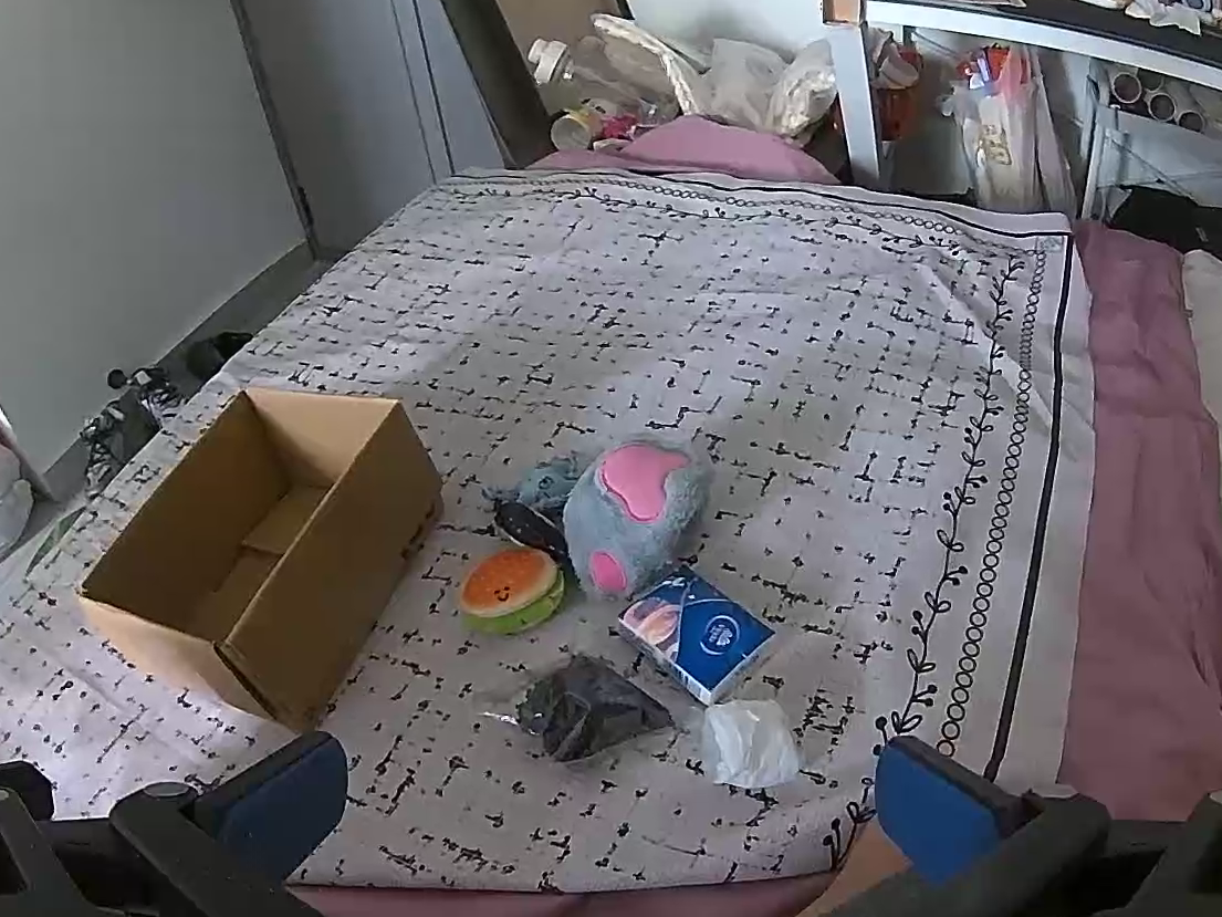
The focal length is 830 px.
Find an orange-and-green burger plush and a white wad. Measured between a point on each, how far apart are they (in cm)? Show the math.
Orange-and-green burger plush: pixel (513, 592), depth ≈ 46.1 cm
White wad: pixel (751, 741), depth ≈ 38.0 cm
Gap in the image plane ≈ 13.8 cm
Depth gap = 46.1 - 38.0 = 8.1 cm
Distance = √(gap in the image plane² + depth gap²) = √(13.8² + 8.1²) = 16.0 cm
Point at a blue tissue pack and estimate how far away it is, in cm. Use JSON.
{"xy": [696, 636], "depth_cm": 43.3}
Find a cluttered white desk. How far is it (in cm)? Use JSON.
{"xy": [1138, 33], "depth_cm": 61.1}
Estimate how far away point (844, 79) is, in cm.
82.4
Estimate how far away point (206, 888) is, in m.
0.066
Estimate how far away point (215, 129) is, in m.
1.560
